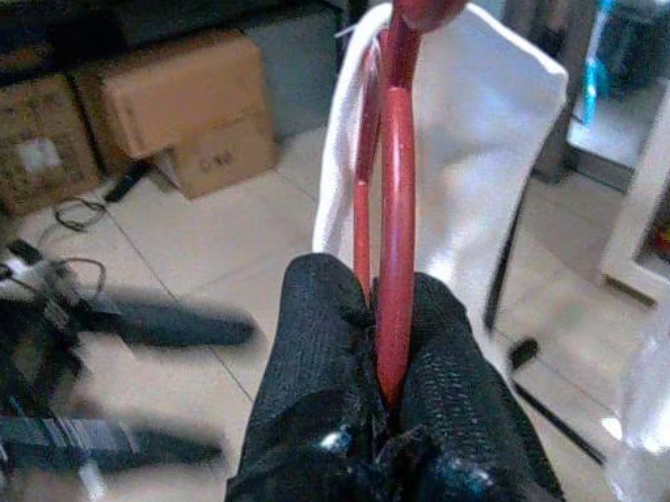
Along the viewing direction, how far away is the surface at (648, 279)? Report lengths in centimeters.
118.8
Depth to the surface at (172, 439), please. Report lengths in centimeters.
18.0
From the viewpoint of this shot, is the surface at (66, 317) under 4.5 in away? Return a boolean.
False
